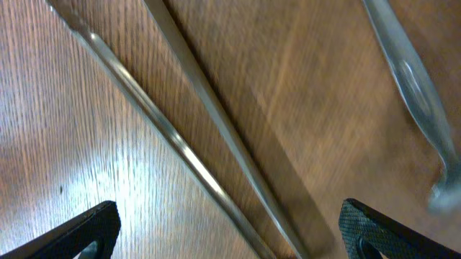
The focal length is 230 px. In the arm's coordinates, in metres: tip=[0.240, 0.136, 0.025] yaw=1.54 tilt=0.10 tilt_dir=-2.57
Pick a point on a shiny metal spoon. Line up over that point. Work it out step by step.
Shiny metal spoon: at (415, 85)
Where the gripper would land: (233, 169)
Offset right in the image: about 0.076 m
Offset up in the image: about 0.048 m
Image right, in the arm's axes = (cos(yaw), sin(yaw)) = (cos(1.54), sin(1.54)) = (0.031, 1.000)
Image up, in the arm's axes = (-sin(yaw), cos(yaw)) = (-1.000, 0.031)
Move = offset right * image right + offset up * image up = 0.076 * (0.031, 1.000) + 0.048 * (-1.000, 0.031) = (-0.046, 0.077) m
Goal = tip + move = (0.240, 0.136) + (-0.046, 0.077) = (0.194, 0.213) m
Distance to move = sqrt((-0.046)^2 + 0.077^2) = 0.090 m
Lined up already (within 0.02 m)? 0.090 >= 0.02, so no
